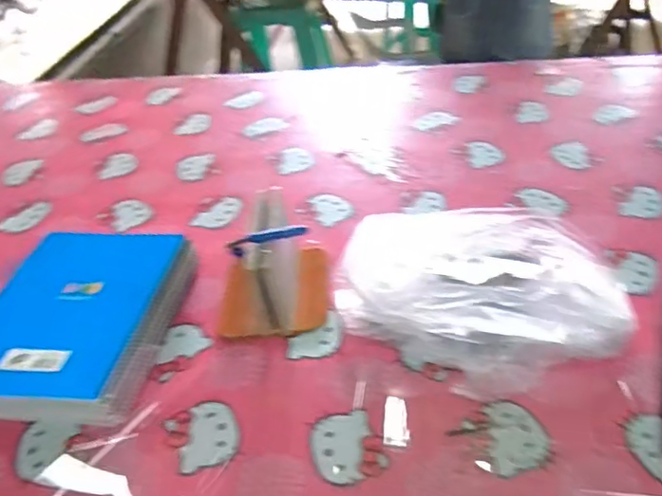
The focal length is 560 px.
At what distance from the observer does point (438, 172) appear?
89.5cm

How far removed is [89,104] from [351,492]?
3.359 feet

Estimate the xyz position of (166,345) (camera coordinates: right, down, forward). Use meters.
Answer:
(-0.197, 0.119, 0.705)

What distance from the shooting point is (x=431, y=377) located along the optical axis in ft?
2.002

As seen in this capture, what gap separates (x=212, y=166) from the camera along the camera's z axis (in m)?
1.010

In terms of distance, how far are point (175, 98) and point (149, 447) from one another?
2.787ft

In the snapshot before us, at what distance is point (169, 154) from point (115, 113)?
245 mm

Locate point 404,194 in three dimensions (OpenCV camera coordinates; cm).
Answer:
(11.6, -8.3, 86.8)

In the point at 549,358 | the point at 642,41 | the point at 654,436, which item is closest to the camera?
the point at 654,436

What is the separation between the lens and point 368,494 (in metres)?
0.531

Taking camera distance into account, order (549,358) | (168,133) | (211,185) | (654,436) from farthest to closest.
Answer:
(168,133)
(211,185)
(549,358)
(654,436)

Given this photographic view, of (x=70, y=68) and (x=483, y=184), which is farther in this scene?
(x=70, y=68)

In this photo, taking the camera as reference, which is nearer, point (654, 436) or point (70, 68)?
point (654, 436)

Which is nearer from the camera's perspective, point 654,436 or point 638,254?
point 654,436

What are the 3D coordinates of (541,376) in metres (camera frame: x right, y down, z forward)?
(0.229, 0.139, 0.580)

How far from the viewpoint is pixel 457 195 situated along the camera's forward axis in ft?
2.747

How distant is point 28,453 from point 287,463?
283 millimetres

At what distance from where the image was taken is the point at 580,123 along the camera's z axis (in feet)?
3.157

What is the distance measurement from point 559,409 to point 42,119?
1.123m

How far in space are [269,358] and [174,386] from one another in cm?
11.1

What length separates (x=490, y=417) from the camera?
0.563 metres

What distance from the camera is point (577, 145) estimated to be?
2.924 ft

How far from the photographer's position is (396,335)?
0.653m
